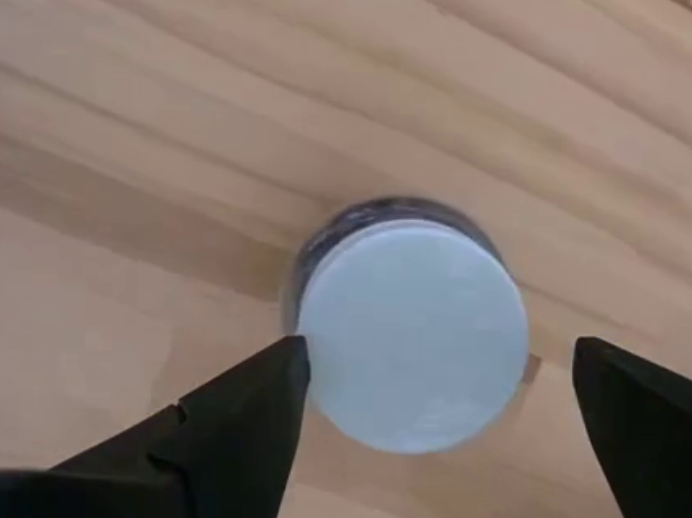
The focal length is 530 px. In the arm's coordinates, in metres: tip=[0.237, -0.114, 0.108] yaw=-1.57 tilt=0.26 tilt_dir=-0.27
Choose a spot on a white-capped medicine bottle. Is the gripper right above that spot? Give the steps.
White-capped medicine bottle: pixel (409, 345)
Going straight down, the gripper lands at: (443, 347)
Error right in the image ≈ -0.008 m
Error up in the image ≈ 0.001 m
Image right, in the arm's axes = (cos(yaw), sin(yaw)) = (cos(-1.57), sin(-1.57)) = (0.001, -1.000)
Image up, in the arm's axes = (-sin(yaw), cos(yaw)) = (1.000, 0.001)
Move = error right × image right + error up × image up = -0.008 × (0.001, -1.000) + 0.001 × (1.000, 0.001) = (0.001, 0.008) m
Goal = tip + move = (0.237, -0.114) + (0.001, 0.008) = (0.238, -0.106) m
Distance to move = √(0.001² + 0.008²) = 0.008 m
Lined up (within 0.02 m)? 0.008 < 0.02, so yes
